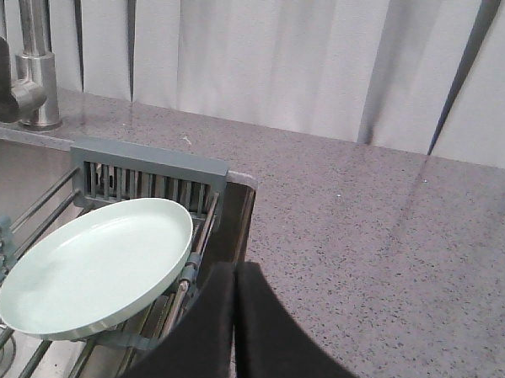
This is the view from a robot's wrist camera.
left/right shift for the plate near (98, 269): Left by 5 inches
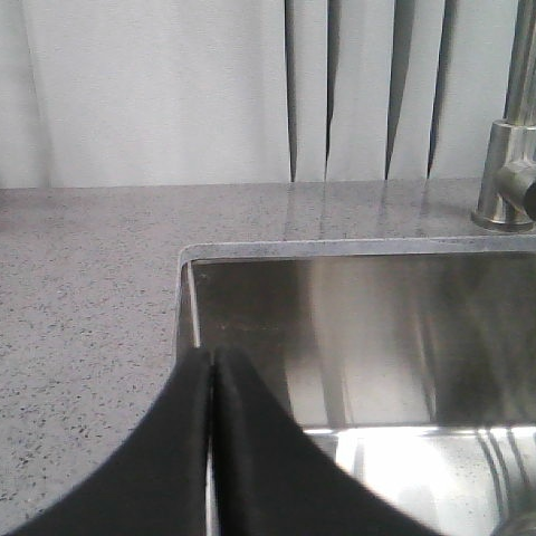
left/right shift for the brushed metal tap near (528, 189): Right by 10 inches
